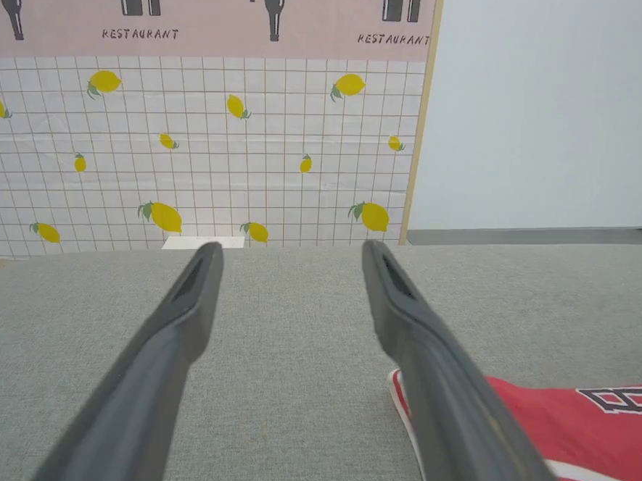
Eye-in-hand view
Taking depth into account, what's the distance between the garment located at (627, 422) and the point at (112, 296)? No need to be exact.
approx. 451 millimetres
Tell me how much more distant the point at (252, 280) is than the garment located at (627, 422). No need to be exact.
approx. 145 millimetres
Depth to the point at (302, 156), please. No need to be exact.
approx. 931 millimetres
Estimate the distance from the camera to the point at (59, 204). No need to be exact.
approx. 889 millimetres
what depth is the point at (112, 296) at
No need to be exact.
approx. 361 millimetres
What is the depth value of the point at (563, 397)? No need to be exact.
approx. 276 millimetres
For the point at (503, 64) and the point at (259, 262), which is farther from the camera?
the point at (503, 64)
In the actual world, the point at (259, 262) is how far from the point at (252, 280)? No need to be exact.
approx. 50 millimetres
